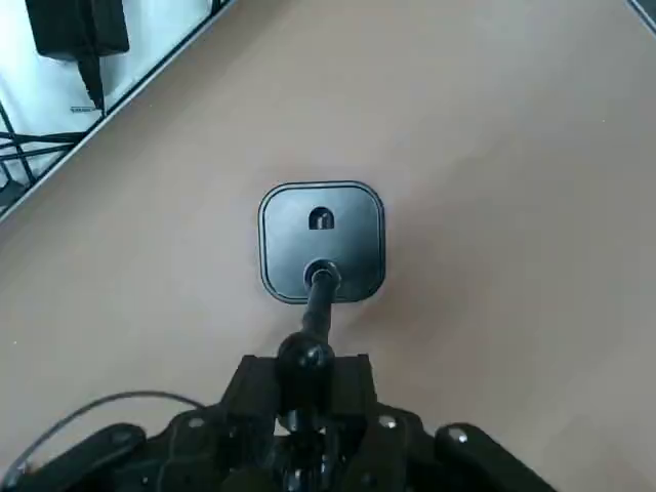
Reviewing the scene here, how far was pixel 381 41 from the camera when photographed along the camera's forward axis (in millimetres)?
404

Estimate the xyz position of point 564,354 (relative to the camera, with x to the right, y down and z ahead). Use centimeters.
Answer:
(24.9, 11.1, 42.0)

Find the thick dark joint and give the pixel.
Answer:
(305, 357)

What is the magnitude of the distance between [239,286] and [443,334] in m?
0.220

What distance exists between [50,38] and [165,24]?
0.345 ft

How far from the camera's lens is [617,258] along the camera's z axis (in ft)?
1.365

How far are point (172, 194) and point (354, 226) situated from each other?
190 millimetres

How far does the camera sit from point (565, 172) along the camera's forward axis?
1.350ft

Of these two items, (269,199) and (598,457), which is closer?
(269,199)

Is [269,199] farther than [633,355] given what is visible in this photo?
No

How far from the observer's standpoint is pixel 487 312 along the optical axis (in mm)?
417

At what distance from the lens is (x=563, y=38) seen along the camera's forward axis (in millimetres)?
405

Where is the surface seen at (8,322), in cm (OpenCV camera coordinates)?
(-33.9, 7.6, 41.3)

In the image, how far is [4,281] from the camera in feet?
1.348

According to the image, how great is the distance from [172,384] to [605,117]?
0.534m

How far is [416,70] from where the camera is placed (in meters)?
0.405

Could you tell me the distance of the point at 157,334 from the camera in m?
0.415
